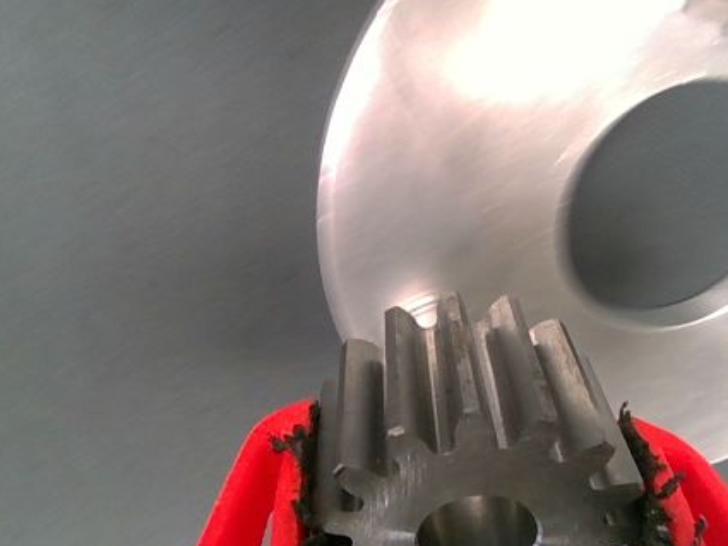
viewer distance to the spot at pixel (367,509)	3 inches
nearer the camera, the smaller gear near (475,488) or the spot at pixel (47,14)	The smaller gear near (475,488)
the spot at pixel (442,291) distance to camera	5 inches
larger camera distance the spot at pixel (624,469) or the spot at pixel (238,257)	The spot at pixel (238,257)
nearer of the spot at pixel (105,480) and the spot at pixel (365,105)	The spot at pixel (365,105)
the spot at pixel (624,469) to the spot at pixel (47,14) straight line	4 inches
